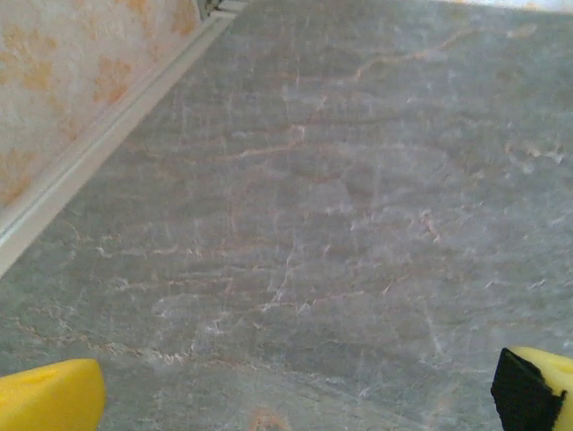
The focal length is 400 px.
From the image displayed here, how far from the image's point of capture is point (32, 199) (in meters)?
0.281

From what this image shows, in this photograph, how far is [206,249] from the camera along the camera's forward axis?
0.230 meters

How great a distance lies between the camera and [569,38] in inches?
13.91

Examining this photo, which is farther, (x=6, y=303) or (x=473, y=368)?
(x=6, y=303)

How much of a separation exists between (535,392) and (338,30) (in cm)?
37.5

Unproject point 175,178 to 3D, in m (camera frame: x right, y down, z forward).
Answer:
(-0.075, -0.025, 0.269)

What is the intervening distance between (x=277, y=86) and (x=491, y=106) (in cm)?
16.8

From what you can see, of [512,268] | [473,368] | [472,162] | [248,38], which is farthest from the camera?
[248,38]

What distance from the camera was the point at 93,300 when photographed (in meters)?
0.213

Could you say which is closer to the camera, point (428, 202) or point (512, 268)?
point (512, 268)

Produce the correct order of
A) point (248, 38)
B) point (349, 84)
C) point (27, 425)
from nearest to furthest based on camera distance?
1. point (27, 425)
2. point (349, 84)
3. point (248, 38)

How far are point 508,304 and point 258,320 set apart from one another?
12.7cm

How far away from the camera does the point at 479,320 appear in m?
0.193

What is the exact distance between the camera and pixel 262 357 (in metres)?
0.188

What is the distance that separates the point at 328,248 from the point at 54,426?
0.540 feet

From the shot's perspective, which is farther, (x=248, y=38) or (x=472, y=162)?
(x=248, y=38)

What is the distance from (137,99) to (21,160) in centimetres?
10.7

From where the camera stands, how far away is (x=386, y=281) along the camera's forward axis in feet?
0.687

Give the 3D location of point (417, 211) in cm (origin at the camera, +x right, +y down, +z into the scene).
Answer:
(7.9, -0.2, 23.8)

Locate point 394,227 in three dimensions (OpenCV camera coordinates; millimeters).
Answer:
(63, 7, 232)

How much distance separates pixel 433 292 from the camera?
20.4cm

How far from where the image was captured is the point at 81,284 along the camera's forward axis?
0.221 metres

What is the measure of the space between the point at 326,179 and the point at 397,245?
0.214 feet
